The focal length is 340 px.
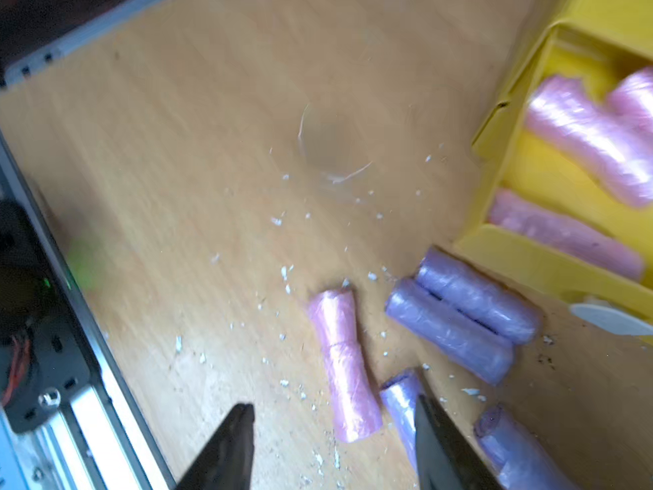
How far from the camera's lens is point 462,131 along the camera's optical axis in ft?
1.156

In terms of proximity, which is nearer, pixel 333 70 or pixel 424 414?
pixel 424 414

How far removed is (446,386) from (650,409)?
0.168 m

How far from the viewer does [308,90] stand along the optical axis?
370 mm

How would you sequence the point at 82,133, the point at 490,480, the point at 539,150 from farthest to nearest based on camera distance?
1. the point at 82,133
2. the point at 539,150
3. the point at 490,480

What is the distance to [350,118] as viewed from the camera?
14.16 inches

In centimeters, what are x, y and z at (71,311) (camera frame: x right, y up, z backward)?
(-23.6, -5.7, -31.2)

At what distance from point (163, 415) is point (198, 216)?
6.62 inches

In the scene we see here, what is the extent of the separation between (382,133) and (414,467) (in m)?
0.289

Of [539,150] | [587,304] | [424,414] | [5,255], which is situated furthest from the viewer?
[5,255]

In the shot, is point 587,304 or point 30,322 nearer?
point 587,304

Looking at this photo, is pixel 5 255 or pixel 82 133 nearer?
pixel 5 255

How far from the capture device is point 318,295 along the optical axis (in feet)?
0.947

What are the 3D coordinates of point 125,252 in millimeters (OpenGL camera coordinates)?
(-195, -7, -326)

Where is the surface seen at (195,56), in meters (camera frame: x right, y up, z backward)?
(-0.155, 0.208, -0.386)

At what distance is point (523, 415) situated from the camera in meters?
0.285

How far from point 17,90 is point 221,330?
14.13 inches

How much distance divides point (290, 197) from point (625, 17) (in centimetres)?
26.9

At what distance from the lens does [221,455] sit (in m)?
0.078

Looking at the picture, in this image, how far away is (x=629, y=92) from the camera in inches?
9.23

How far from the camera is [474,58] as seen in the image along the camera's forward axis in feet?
1.235

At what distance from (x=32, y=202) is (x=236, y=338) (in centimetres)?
25.2

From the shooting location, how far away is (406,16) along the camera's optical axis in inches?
15.53
